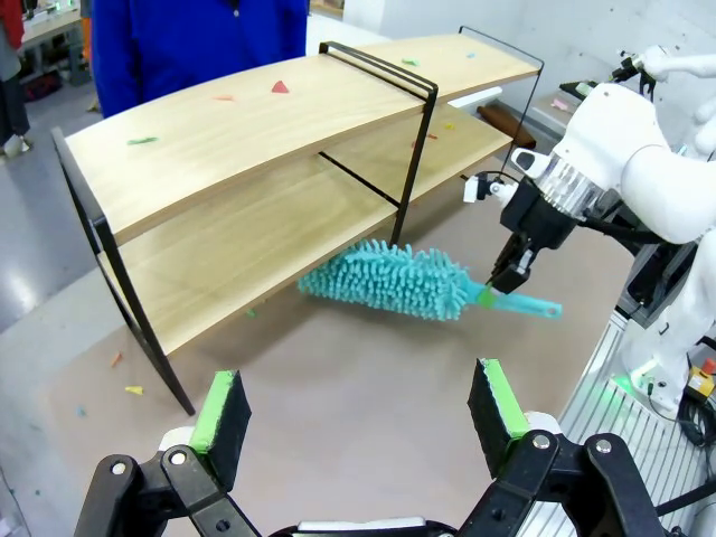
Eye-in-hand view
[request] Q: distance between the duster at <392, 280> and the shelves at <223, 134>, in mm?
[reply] 314
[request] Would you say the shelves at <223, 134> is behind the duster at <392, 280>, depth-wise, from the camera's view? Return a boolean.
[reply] false
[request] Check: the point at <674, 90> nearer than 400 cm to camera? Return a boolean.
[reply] true
